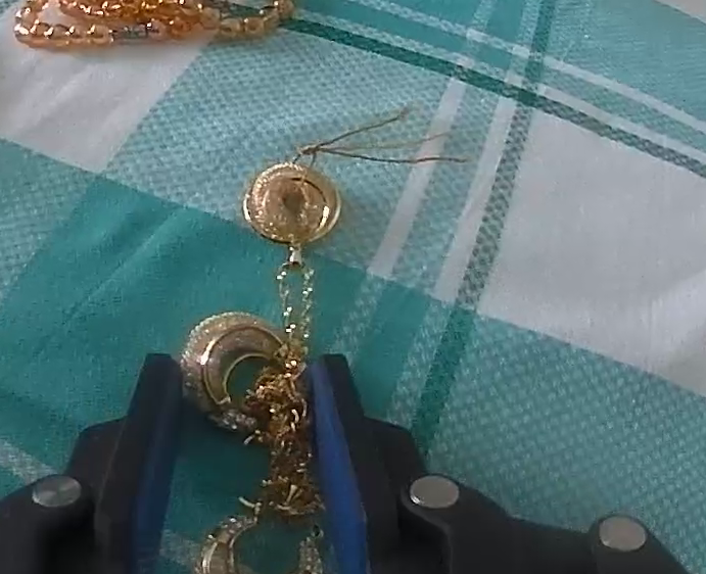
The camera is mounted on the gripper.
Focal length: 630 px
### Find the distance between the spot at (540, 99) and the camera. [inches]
7.3

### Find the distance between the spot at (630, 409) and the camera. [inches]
5.4

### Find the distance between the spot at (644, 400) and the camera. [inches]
5.5

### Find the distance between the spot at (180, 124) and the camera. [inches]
6.4

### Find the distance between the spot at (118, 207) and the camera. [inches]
5.8

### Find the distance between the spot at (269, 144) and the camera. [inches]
6.4

